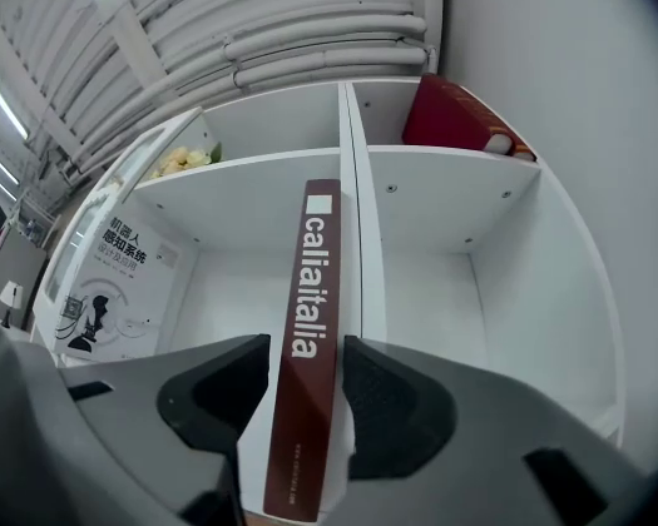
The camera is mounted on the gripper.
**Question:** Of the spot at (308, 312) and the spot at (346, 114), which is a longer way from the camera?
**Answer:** spot at (346, 114)

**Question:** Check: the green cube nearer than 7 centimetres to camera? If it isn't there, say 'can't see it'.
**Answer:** can't see it

